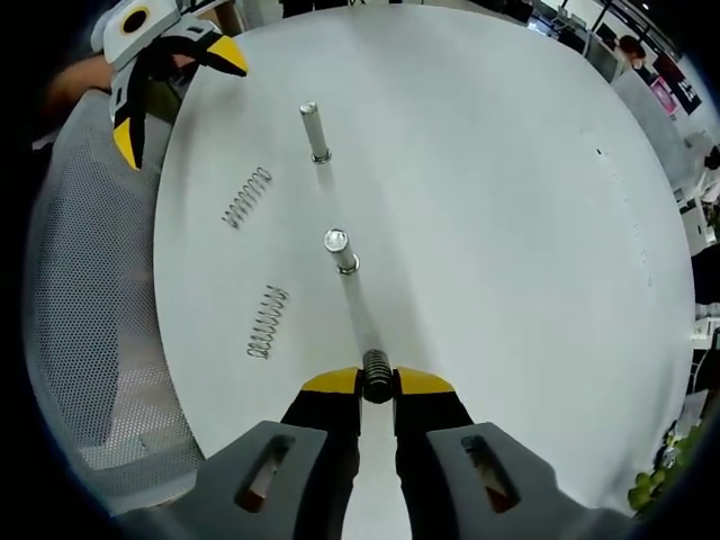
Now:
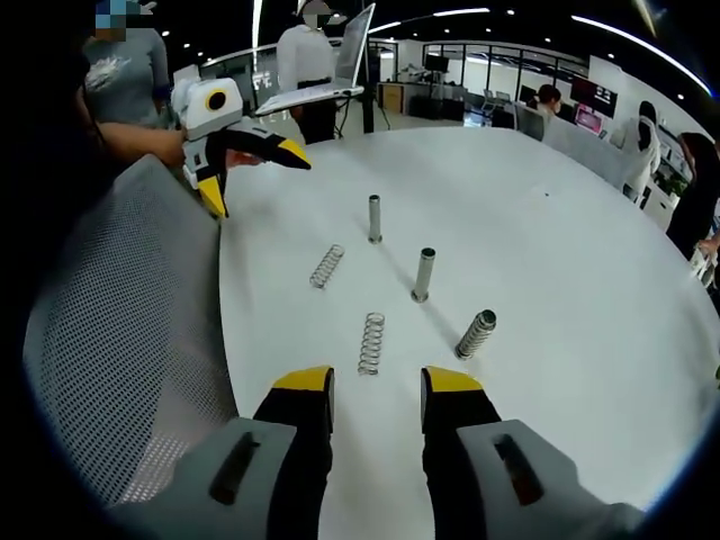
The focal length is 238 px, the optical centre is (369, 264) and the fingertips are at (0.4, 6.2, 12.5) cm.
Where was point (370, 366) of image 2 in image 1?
[263, 344]
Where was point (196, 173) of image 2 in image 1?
[115, 116]
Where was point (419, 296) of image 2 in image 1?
[343, 268]
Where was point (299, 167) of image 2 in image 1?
[233, 73]
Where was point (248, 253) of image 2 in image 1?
[195, 157]
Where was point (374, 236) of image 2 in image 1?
[318, 154]
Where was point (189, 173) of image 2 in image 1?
[111, 115]
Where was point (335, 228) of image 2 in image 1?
[291, 130]
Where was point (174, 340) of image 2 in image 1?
[124, 275]
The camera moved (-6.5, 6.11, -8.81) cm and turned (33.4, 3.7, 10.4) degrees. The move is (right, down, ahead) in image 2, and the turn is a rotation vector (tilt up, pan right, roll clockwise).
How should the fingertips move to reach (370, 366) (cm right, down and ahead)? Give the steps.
Same point in image 1: (263, 344)
Lens distortion: large, but it mostly cancels out here
With the camera's turn undone = (263, 344) rotated by (-33.4, -3.7, -10.4) degrees = (217, 618)
Disparity in y = 618 - 366 = 252 px
Pixels from centre = 618 - 264 = 354 px
Depth = (focal length * move down - pixels from centre * move ahead) / disparity = (238 * 6.11 - 354 * (-8.81)) / 252 = (1454.18 - (-3118.74)) / 252 = 4572.92 / 252 = 18.1 cm
Right of the camera ~ 0.1 cm
Down from the camera ~ 8.3 cm
Offset = (right, down, depth) - fingertips = (0.1, 8.3, 18.1) - (0.4, 6.2, 12.5) = (-0.3, 2.1, 5.6) cm
Between the fingers? no
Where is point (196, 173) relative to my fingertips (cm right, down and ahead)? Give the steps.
Same point in image 1: (115, 116)
Lens distortion: too large to triangulate
Estimated depth ~ 19.2 cm
Right of the camera ~ -18.6 cm
Down from the camera ~ -9.8 cm
Offset = (right, down, depth) - fingertips = (-18.6, -9.8, 19.2) - (0.4, 6.2, 12.5) = (-19.0, -16.0, 6.7) cm
Between the fingers? no
